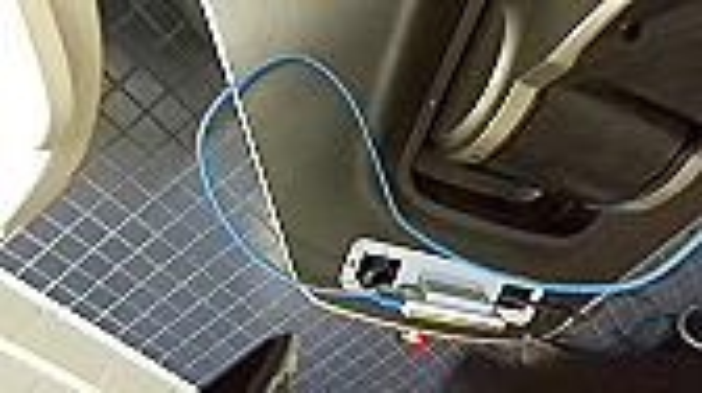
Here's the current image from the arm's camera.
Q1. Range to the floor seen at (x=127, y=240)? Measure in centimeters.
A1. around 66.3 centimeters

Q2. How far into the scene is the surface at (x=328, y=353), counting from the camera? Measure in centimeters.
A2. around 84.0 centimeters

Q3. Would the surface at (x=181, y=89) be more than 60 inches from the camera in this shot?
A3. no

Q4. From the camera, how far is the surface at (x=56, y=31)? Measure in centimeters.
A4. around 16.1 centimeters

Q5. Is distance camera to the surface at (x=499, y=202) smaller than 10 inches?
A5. no

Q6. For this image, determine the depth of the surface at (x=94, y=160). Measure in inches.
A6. around 23.7 inches

